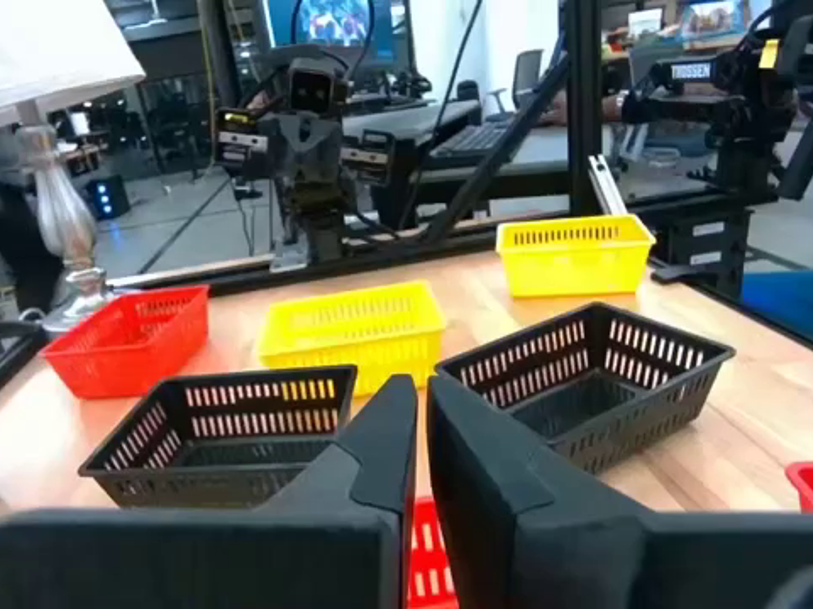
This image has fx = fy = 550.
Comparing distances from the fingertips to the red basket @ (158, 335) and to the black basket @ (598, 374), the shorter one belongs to the black basket.
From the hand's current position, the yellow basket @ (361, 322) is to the left.
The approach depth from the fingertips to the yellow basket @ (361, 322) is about 39.3 cm.
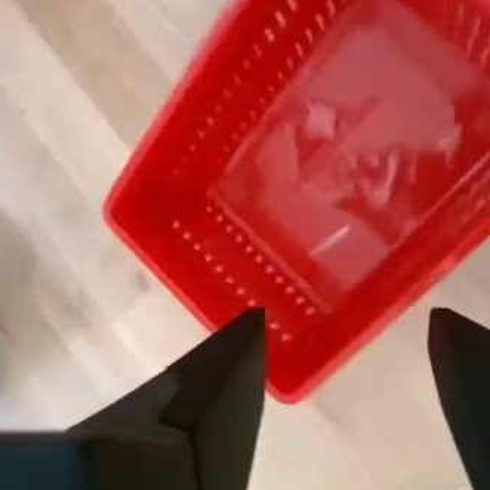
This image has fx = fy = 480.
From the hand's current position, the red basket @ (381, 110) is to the right.
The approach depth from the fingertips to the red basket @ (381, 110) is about 12.6 cm.
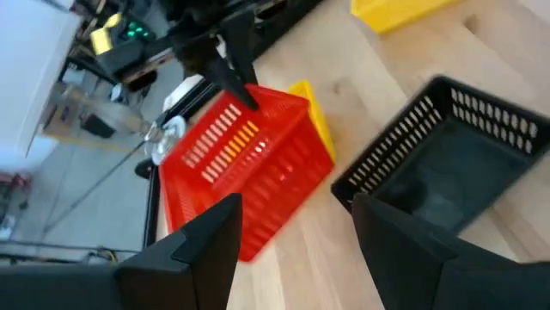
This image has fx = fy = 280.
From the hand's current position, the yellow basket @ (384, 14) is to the right.
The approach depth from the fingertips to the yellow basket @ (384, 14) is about 31.6 cm.
